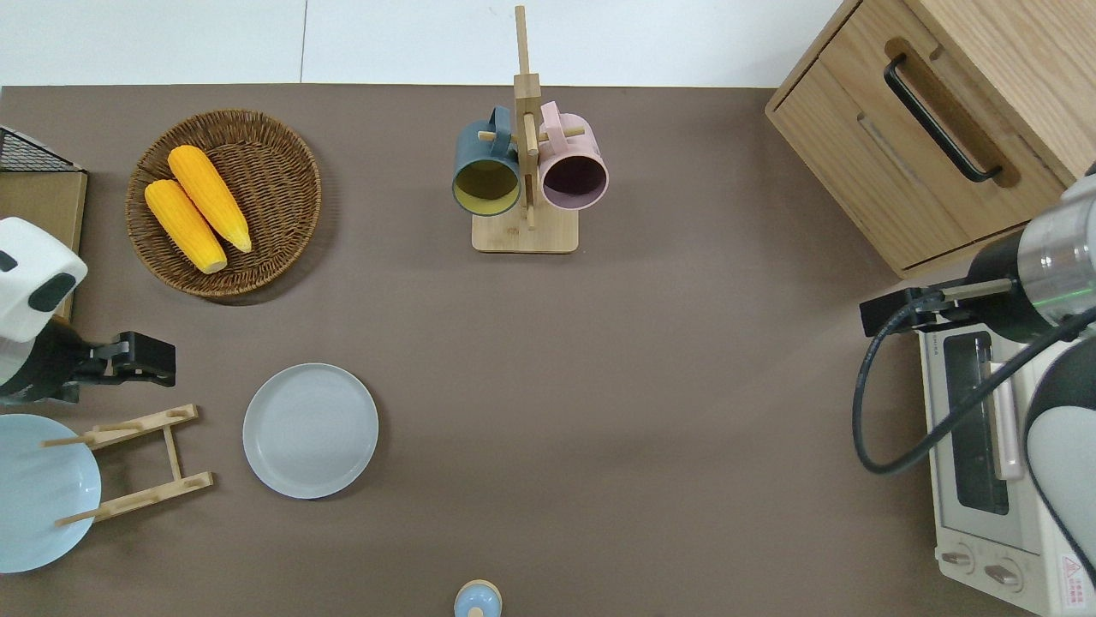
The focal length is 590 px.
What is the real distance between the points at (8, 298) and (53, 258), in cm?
3.7
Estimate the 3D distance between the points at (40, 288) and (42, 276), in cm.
0.8
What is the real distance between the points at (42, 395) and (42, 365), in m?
0.035
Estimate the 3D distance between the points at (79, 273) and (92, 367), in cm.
10.2
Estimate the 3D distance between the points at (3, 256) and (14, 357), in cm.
6.9
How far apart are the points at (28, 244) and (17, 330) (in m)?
0.061
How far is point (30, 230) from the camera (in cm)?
42.1
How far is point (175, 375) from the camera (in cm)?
57.3
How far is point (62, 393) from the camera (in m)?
0.554
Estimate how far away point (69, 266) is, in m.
0.416
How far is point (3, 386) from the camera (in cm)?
42.0
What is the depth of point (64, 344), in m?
0.455
